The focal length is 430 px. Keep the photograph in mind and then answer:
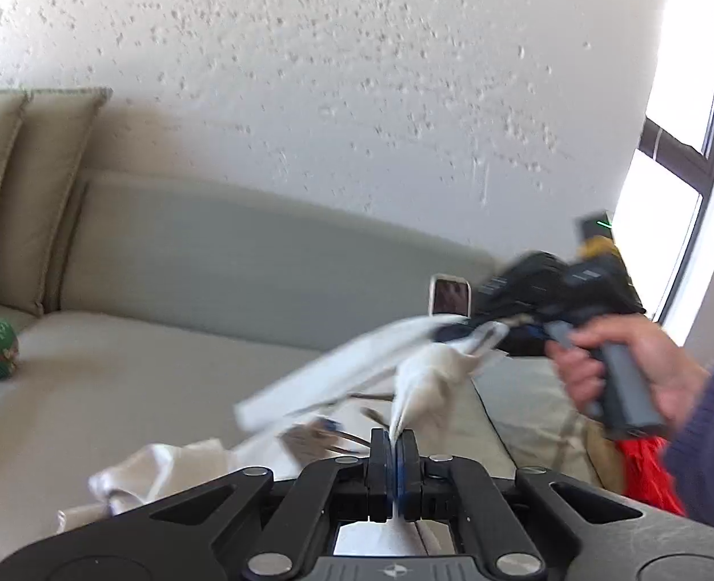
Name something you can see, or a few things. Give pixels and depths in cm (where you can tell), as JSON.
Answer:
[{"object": "cream sweatshirt", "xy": [427, 377]}, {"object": "sofa seat", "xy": [107, 371], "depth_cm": 51.9}]

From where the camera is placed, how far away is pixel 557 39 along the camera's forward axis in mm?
810

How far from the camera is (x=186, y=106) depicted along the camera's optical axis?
807mm

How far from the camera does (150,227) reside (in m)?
0.750

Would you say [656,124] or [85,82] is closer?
[85,82]

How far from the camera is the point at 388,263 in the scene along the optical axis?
82.4cm

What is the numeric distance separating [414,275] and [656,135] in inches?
36.79

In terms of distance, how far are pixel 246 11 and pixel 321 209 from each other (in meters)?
0.486

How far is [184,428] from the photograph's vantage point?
45.4 cm

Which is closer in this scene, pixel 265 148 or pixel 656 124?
pixel 265 148

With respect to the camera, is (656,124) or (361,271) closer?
(361,271)

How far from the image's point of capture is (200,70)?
0.786 meters

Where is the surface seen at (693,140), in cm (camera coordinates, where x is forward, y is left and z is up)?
(102.2, -109.1, 54.8)

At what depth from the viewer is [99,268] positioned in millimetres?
723

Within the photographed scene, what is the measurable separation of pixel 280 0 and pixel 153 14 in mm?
289

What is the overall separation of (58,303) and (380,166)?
73.0 centimetres

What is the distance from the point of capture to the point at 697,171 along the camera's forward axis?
1.041 m

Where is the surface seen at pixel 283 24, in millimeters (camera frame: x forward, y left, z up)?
(771, 169, 571)
